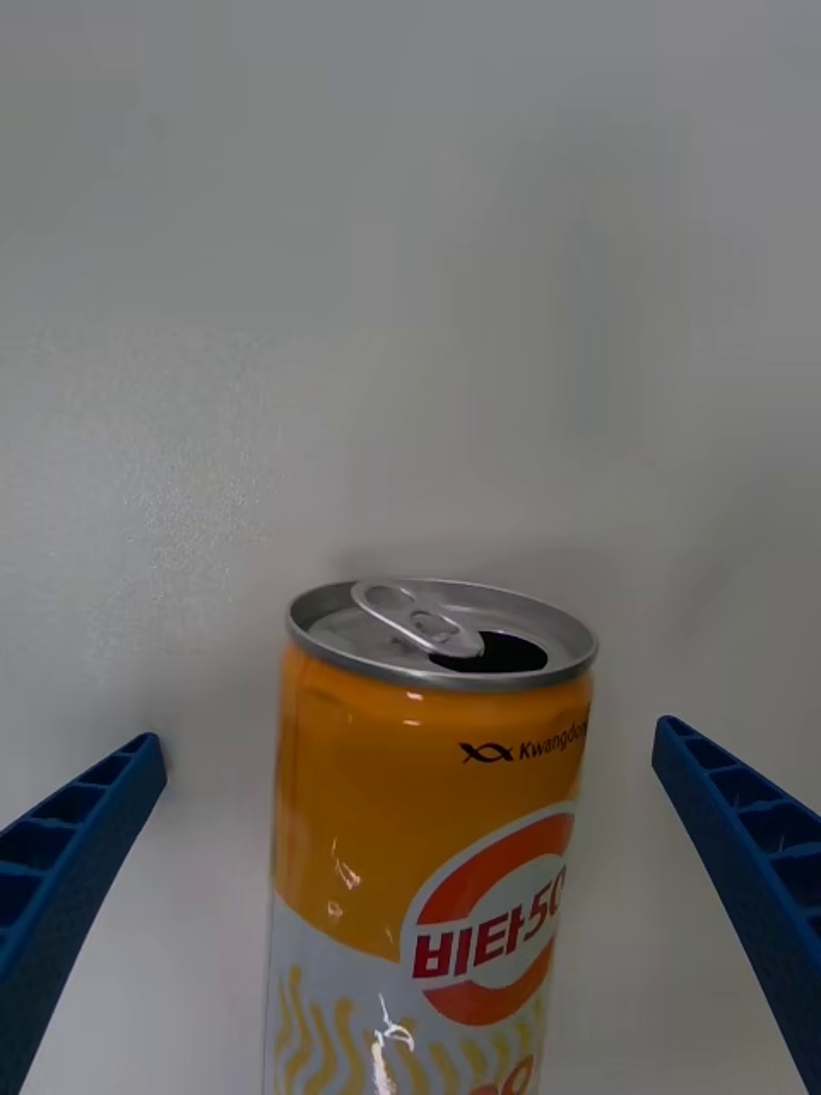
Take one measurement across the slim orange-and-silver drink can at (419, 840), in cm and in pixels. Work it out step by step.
Real size ≈ 4.7 cm
Edges: (274, 832), (566, 850)
Size in the image = √((566 - 274)² + (850 - 832)²) = 293 px
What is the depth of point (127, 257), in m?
0.12
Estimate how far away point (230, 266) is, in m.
0.12
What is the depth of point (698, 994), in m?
0.18
